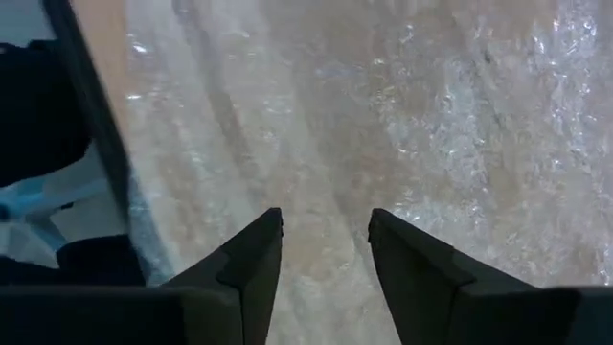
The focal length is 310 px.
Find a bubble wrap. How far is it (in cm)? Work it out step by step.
Pixel: (330, 108)
Edges: (135, 172), (606, 172)
Size in pixels = 606 - 135 = 471 px
Actual size ≈ 23.8 cm
Distance = focal length · actual size / size in pixels = 310 · 23.8 / 471 = 15.7 cm
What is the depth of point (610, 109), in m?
0.137
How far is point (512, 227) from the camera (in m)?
0.146
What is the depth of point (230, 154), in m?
0.169
